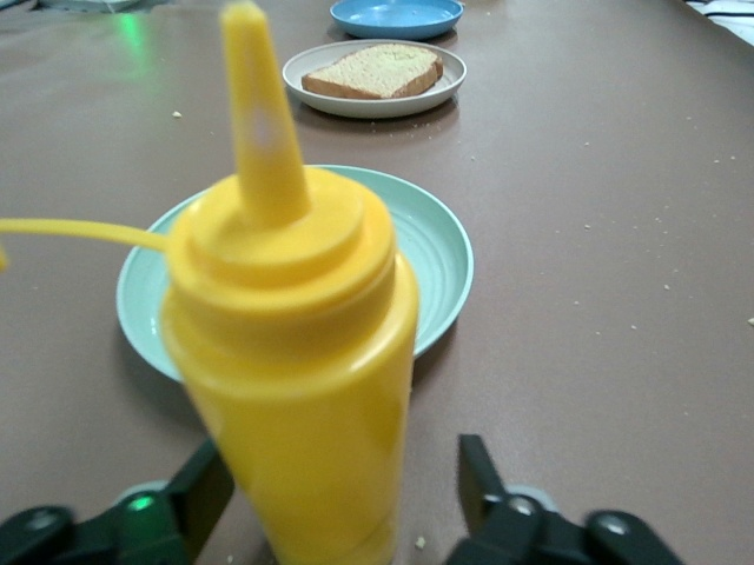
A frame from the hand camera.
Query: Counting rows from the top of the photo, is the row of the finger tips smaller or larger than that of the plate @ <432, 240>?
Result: larger
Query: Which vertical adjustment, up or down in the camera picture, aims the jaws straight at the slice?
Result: up
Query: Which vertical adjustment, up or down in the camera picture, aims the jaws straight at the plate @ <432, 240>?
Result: up
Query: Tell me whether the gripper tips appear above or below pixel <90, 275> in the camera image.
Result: below
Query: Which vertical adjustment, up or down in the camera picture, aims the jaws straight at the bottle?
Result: up
